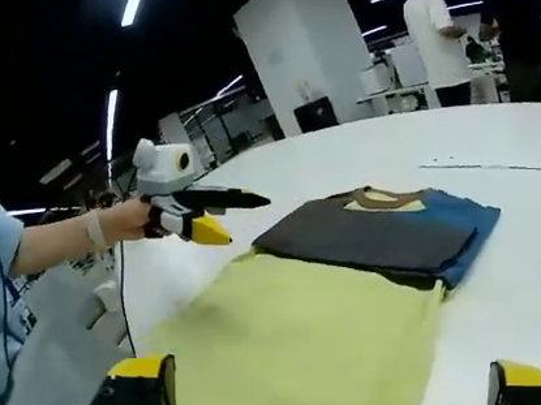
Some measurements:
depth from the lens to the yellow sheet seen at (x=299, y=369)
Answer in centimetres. Approximately 20.2 centimetres.
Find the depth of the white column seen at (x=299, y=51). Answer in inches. Approximately 104.5 inches.
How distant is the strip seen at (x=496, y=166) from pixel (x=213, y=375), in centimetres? Approximately 51.0 centimetres.
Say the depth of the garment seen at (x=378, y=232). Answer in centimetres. Approximately 32.0 centimetres.
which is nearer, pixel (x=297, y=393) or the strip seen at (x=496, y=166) Pixel (x=297, y=393).
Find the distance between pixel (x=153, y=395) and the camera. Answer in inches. Approximately 2.7 inches.
